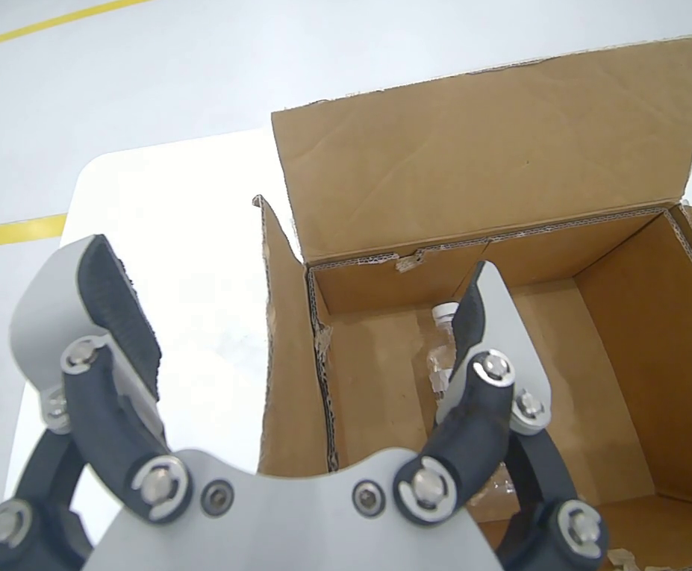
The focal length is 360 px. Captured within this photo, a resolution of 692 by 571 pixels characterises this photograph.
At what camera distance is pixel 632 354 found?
0.374m

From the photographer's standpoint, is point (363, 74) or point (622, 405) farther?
point (363, 74)

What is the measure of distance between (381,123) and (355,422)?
0.994ft

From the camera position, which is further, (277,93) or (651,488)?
(277,93)

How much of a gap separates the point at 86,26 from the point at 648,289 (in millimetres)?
2507

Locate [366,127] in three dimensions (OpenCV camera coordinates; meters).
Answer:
(0.015, -0.108, 0.238)

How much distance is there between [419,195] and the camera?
0.269 meters

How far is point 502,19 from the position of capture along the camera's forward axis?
1453mm

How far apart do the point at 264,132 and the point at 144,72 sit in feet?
4.645

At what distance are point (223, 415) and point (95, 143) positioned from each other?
1.484 meters

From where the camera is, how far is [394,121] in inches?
9.35

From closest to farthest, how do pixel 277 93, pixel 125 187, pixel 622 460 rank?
pixel 622 460 < pixel 125 187 < pixel 277 93

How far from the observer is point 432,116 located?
0.238 meters

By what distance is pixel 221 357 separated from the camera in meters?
0.433

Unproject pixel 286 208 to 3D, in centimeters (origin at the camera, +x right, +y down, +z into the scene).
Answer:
(-8.4, -10.8, 49.3)

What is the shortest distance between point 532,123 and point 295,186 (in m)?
0.170

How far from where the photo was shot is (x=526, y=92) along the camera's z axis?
23.6 centimetres

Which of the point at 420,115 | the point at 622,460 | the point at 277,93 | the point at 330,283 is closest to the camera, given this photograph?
the point at 420,115

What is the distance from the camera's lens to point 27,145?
133.1 centimetres

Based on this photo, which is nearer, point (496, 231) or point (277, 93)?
point (496, 231)

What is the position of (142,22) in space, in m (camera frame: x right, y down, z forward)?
(-1.045, -1.358, 1.559)

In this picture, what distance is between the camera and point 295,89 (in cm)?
136.4

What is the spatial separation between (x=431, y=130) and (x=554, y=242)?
0.511 ft
